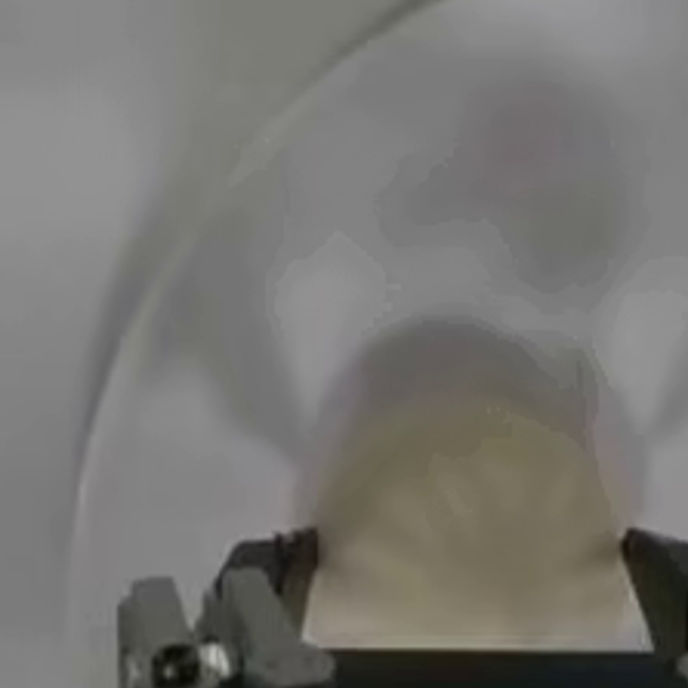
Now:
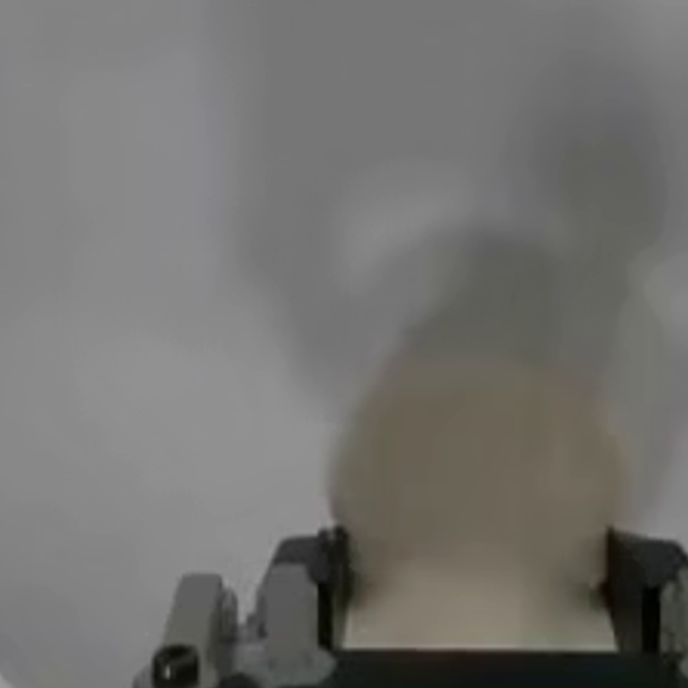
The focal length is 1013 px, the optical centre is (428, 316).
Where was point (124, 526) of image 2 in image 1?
out of view
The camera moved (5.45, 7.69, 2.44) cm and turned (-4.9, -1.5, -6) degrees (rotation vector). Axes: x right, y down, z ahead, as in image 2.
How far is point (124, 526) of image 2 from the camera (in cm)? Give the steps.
In image 1: out of view, so can't triangulate
Depth by eye ≈ 25.0 cm
